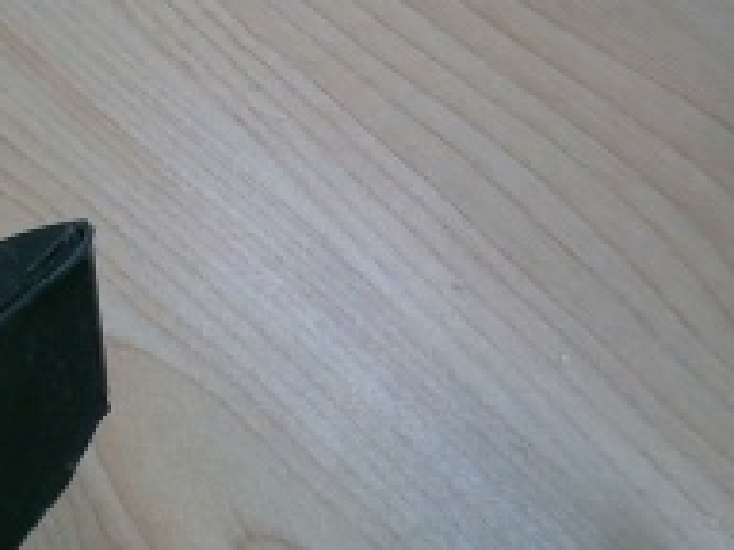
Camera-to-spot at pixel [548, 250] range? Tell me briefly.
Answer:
About 16.7 cm from the camera.
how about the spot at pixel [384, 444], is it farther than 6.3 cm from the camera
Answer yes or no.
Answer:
Yes.
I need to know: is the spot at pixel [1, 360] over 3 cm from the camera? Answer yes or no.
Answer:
Yes.
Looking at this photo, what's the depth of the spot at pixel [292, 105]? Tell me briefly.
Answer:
Close to 19.0 cm.
